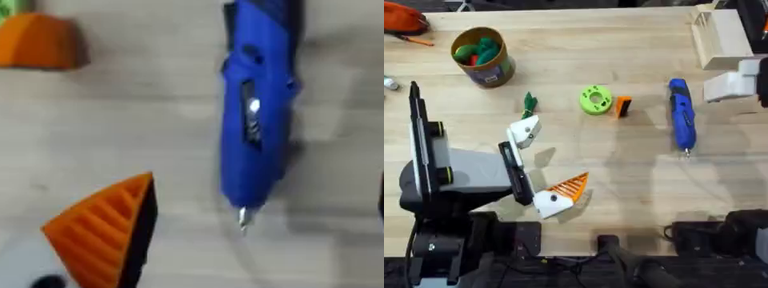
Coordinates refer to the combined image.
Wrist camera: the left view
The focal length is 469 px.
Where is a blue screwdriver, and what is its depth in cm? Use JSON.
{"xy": [260, 73], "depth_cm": 32.4}
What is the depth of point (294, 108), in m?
0.367
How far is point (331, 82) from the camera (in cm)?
36.1
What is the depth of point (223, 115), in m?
0.341
